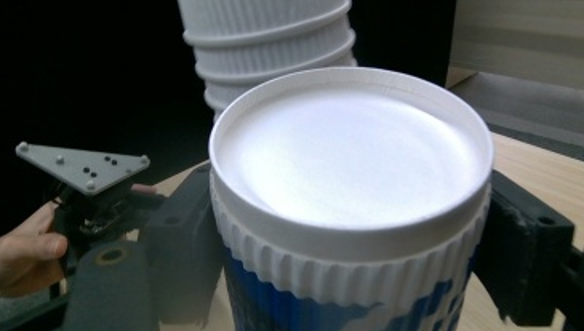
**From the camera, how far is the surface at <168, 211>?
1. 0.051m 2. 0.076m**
2. 0.076m

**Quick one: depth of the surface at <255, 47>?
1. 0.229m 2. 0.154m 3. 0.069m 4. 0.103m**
2. 0.154m

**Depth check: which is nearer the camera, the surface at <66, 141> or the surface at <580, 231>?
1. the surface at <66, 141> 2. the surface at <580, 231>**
2. the surface at <580, 231>

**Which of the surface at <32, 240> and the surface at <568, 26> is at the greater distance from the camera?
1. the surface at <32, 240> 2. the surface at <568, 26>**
2. the surface at <568, 26>

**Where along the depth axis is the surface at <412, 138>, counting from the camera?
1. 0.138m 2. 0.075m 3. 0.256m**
2. 0.075m

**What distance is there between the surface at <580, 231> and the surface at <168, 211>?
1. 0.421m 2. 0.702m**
1. 0.421m

